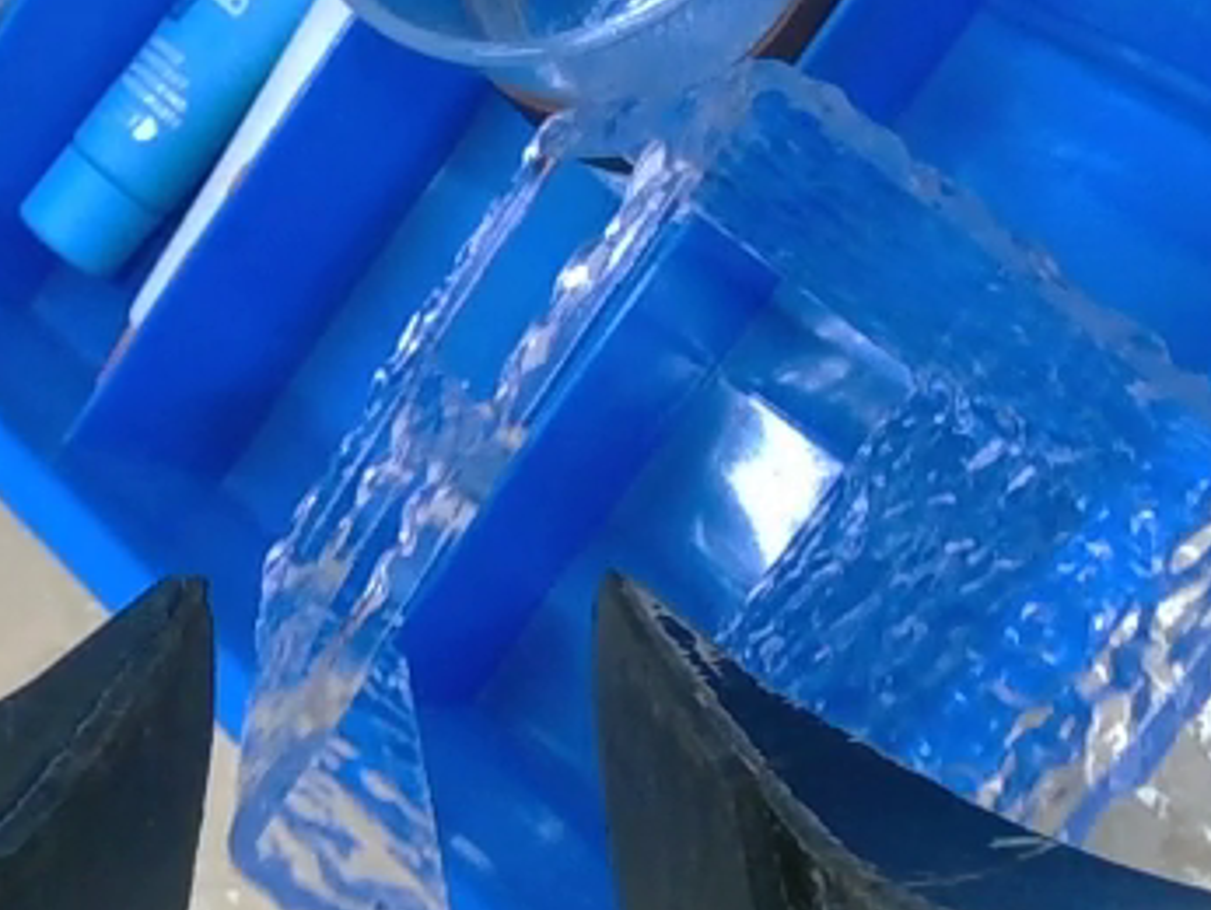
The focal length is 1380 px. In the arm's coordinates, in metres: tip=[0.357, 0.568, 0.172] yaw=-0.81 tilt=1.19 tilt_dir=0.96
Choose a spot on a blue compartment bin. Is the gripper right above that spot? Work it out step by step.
Blue compartment bin: at (1170, 19)
Where the gripper would land: (396, 606)
Offset right in the picture ≈ 0.093 m
Offset up in the picture ≈ 0.106 m
Picture right, in the arm's axes = (cos(yaw), sin(yaw)) = (cos(-0.81), sin(-0.81)) = (0.689, -0.724)
Picture up, in the arm's axes = (-sin(yaw), cos(yaw)) = (0.724, 0.689)
Move = offset right × picture right + offset up × picture up = 0.093 × (0.689, -0.724) + 0.106 × (0.724, 0.689) = (0.141, 0.006) m
New position = tip + move = (0.357, 0.568) + (0.141, 0.006) = (0.498, 0.574) m
Distance to move = √(0.141² + 0.006²) = 0.141 m
Lined up (within 0.02 m)? 0.141 ≥ 0.02, so no
